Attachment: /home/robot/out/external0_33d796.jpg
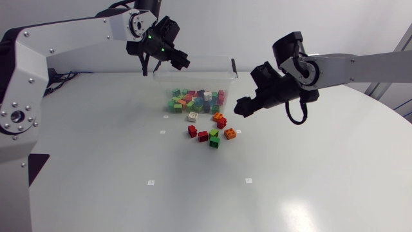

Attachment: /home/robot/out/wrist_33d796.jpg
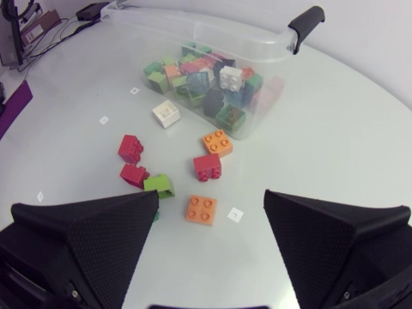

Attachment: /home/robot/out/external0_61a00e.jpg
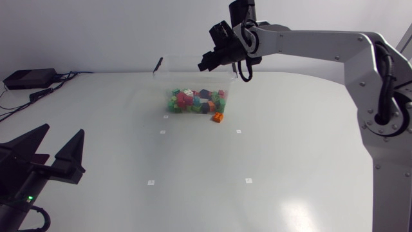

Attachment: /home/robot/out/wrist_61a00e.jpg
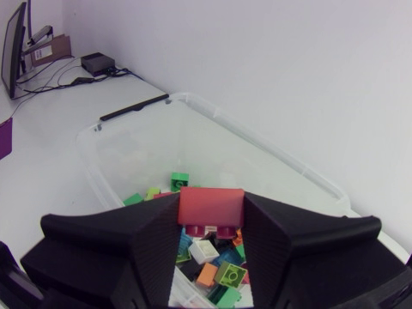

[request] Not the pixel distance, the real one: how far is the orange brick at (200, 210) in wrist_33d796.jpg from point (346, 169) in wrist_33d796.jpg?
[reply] Close to 23 cm.
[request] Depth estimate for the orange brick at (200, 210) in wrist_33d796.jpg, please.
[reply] Approximately 22 cm.
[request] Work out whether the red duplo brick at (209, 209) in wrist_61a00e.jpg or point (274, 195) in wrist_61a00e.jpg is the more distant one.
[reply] It's point (274, 195) in wrist_61a00e.jpg.
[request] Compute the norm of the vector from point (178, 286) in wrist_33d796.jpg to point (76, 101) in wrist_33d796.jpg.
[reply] My estimate is 42 cm.
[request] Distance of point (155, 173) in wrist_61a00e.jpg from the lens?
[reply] Maybe 33 cm.
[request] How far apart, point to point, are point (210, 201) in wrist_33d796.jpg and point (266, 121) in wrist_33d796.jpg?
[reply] They're about 16 cm apart.
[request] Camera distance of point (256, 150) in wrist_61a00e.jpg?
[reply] Point (256, 150) in wrist_61a00e.jpg sits about 24 cm away.
